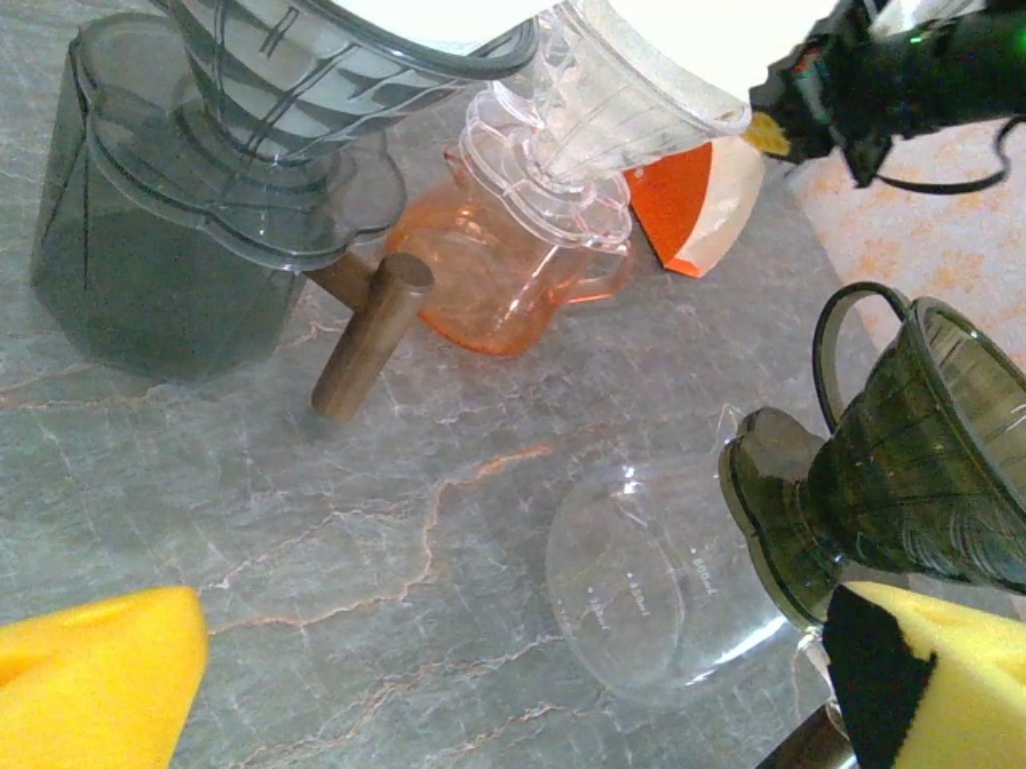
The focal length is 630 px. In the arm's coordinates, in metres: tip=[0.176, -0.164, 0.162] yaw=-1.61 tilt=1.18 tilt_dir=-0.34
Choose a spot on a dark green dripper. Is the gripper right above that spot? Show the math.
Dark green dripper: at (914, 487)
Going straight down, the gripper lands at: (233, 737)
Gap right in the picture ≈ 0.129 m
Gap up in the picture ≈ 0.053 m
Picture right, in the arm's axes = (cos(yaw), sin(yaw)) = (cos(-1.61), sin(-1.61)) = (-0.039, -0.999)
Picture up, in the arm's axes = (-sin(yaw), cos(yaw)) = (0.999, -0.039)
Move = gap right × picture right + gap up × picture up = 0.129 × (-0.039, -0.999) + 0.053 × (0.999, -0.039) = (0.048, -0.131) m
Goal = tip + move = (0.176, -0.164) + (0.048, -0.131) = (0.224, -0.295) m
Length of the move = √(0.048² + (-0.131)²) = 0.140 m
Lined up (within 0.02 m)? 0.140 ≥ 0.02, so no
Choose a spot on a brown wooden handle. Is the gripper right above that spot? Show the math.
Brown wooden handle: at (396, 292)
Going straight down, the gripper lands at: (233, 737)
Gap right in the picture ≈ -0.001 m
Gap up in the picture ≈ 0.121 m
Picture right, in the arm's axes = (cos(yaw), sin(yaw)) = (cos(-1.61), sin(-1.61)) = (-0.039, -0.999)
Picture up, in the arm's axes = (-sin(yaw), cos(yaw)) = (0.999, -0.039)
Move = gap right × picture right + gap up × picture up = -0.001 × (-0.039, -0.999) + 0.121 × (0.999, -0.039) = (0.121, -0.004) m
Goal = tip + move = (0.176, -0.164) + (0.121, -0.004) = (0.297, -0.168) m
Length of the move = √(0.121² + (-0.004)²) = 0.121 m
Lined up (within 0.02 m)? 0.121 ≥ 0.02, so no
